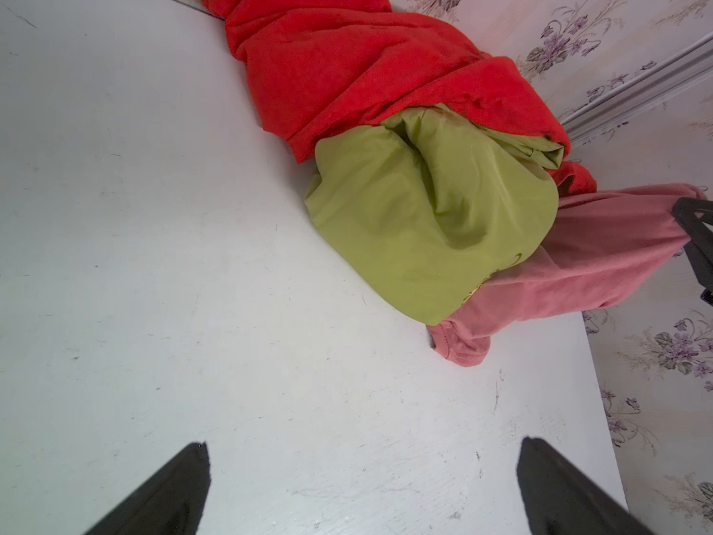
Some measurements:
Input: Estimate the camera's range to the olive garment located at (425, 217).
[a] 25.6 cm
[b] 14.9 cm
Output: a
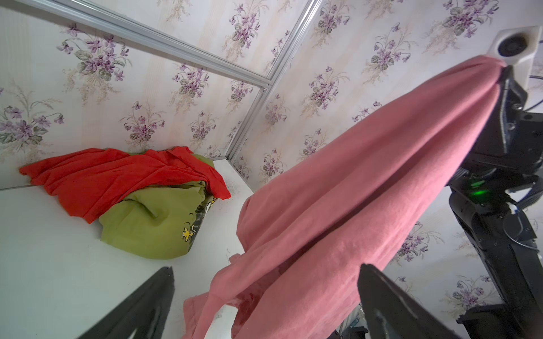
Input: Estimate the camera's range to the olive cloth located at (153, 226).
[a] 27.2 cm
[b] 42.4 cm
[c] 103.1 cm
[d] 66.1 cm
Output: b
